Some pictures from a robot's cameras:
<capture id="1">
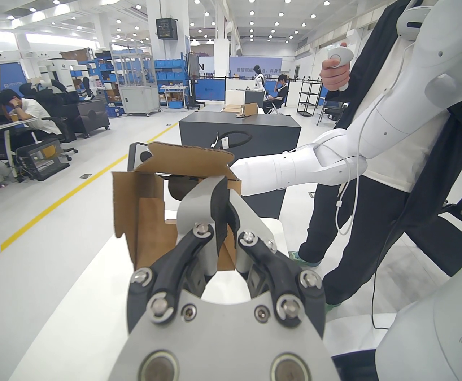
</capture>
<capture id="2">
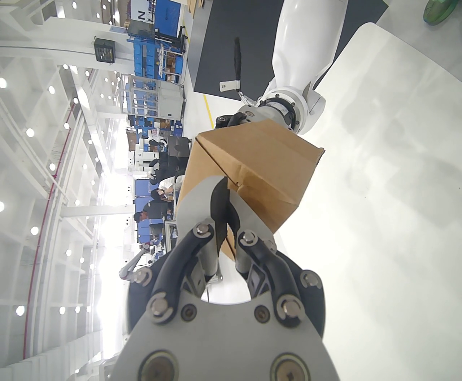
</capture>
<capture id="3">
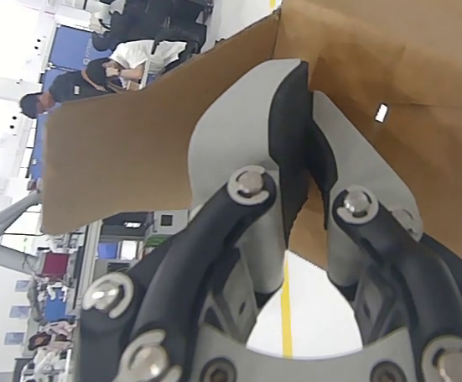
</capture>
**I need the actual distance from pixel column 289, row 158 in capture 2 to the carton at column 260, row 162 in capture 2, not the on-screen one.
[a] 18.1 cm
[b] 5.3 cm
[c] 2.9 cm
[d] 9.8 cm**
[c] 2.9 cm

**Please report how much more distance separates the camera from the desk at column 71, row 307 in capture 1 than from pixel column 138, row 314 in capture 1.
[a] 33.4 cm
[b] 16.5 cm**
[a] 33.4 cm

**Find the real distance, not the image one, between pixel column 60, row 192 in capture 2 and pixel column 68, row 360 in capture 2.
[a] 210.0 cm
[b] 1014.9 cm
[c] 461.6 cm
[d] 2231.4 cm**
[c] 461.6 cm

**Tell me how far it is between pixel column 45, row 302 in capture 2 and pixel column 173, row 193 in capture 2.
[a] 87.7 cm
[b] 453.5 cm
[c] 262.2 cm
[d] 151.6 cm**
[b] 453.5 cm

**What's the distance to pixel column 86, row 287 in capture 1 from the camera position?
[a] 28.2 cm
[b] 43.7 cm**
[b] 43.7 cm

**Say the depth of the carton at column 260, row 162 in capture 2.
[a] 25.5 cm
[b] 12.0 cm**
[b] 12.0 cm

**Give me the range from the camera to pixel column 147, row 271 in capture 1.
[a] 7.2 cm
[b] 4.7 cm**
[a] 7.2 cm

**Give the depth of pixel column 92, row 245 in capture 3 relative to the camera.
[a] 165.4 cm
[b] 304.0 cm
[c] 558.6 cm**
[b] 304.0 cm

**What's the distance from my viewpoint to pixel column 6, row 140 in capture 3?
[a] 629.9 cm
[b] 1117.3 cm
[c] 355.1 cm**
[a] 629.9 cm

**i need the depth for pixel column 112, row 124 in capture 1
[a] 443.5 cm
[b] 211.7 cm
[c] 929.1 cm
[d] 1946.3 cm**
[a] 443.5 cm

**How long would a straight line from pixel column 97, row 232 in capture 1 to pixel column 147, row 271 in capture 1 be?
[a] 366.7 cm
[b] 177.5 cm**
[b] 177.5 cm

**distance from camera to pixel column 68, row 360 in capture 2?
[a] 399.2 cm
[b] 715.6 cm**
[a] 399.2 cm

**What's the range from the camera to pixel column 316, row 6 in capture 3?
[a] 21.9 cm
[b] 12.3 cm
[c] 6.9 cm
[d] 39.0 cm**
[b] 12.3 cm

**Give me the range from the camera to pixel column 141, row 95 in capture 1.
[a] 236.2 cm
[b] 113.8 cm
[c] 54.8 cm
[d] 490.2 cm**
[d] 490.2 cm

